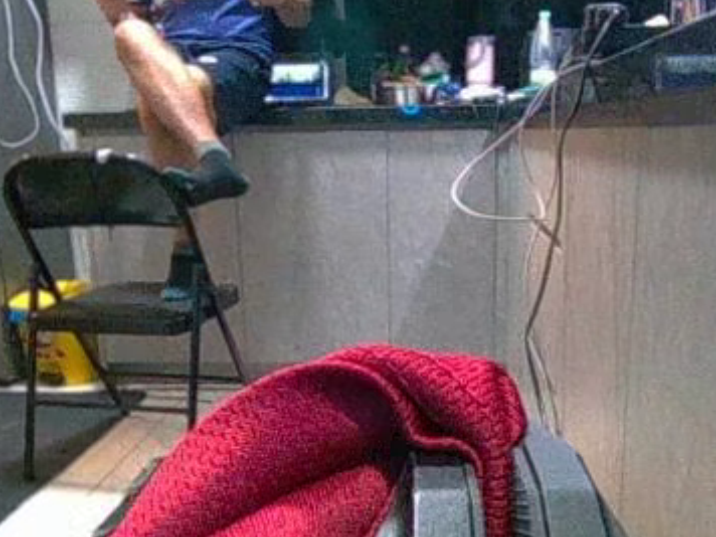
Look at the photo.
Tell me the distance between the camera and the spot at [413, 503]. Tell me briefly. I'd say 8.1 centimeters.
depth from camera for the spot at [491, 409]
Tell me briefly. Approximately 9.1 centimeters.
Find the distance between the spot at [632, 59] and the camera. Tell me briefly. 76.4 centimeters.
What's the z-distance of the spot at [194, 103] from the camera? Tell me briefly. The spot at [194, 103] sits about 183.4 centimeters away.
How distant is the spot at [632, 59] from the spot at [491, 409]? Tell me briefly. Roughly 74.5 centimeters.
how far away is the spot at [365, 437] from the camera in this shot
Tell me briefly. About 9.9 centimeters.
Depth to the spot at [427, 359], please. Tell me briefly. It's roughly 9.6 centimeters from the lens.
